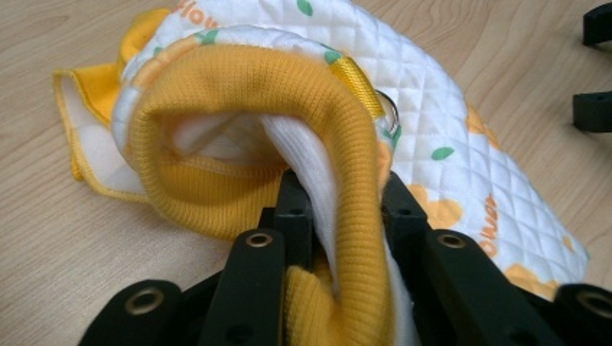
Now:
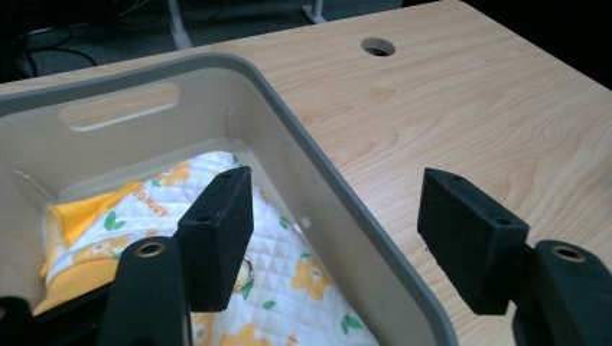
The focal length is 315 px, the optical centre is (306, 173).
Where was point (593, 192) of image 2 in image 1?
[507, 104]
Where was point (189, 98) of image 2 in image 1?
out of view
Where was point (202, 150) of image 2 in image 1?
out of view
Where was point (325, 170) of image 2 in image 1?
out of view
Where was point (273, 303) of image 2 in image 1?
moved
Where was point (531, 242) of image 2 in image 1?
hidden
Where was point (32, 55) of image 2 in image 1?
out of view
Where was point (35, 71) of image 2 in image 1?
out of view
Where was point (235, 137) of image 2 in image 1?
out of view
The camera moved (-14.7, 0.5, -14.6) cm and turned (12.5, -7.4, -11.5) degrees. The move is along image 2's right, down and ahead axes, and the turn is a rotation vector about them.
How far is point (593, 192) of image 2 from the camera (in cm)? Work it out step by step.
Same point in image 1: (507, 104)
Lens distortion: small
With the camera's turn undone = (507, 104) rotated by (-12.5, 7.4, 11.5) degrees = (571, 219)
Shift in y = 219 - 192 = 27 px
Pixels from centre = 219 - 173 = 46 px
Depth = (focal length * move down - pixels from centre * move ahead) / shift = (315 * 0.5 - 46 * (-14.6)) / 27 = (157.5 - (-671.6)) / 27 = 829.1 / 27 = 30.7 cm
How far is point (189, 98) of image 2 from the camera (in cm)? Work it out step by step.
Same point in image 1: out of view, so can't triangulate
Depth by eye ~ 25.8 cm
